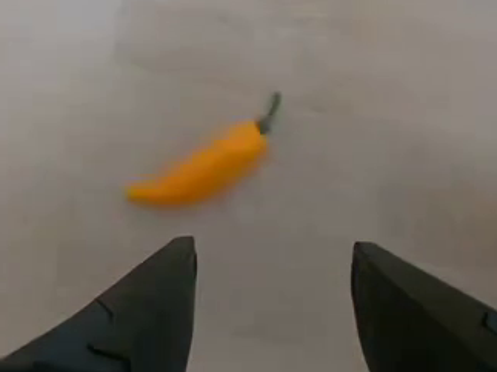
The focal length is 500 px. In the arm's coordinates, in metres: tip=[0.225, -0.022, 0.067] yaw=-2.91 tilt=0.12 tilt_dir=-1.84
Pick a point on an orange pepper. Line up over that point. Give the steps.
Orange pepper: pixel (203, 163)
Where the gripper would land: (250, 173)
Offset right in the picture ≈ -0.016 m
Offset up in the picture ≈ 0.006 m
Picture right, in the arm's axes = (cos(yaw), sin(yaw)) = (cos(-2.91), sin(-2.91)) = (-0.973, -0.230)
Picture up, in the arm's axes = (-sin(yaw), cos(yaw)) = (0.230, -0.973)
Move = offset right * picture right + offset up * picture up = -0.016 * (-0.973, -0.230) + 0.006 * (0.230, -0.973) = (0.017, -0.002) m
New position = tip + move = (0.225, -0.022) + (0.017, -0.002) = (0.242, -0.024) m
Length of the move = sqrt(0.017^2 + (-0.002)^2) = 0.017 m
Lined up to begin with (within 0.02 m)? 0.017 < 0.02, so yes
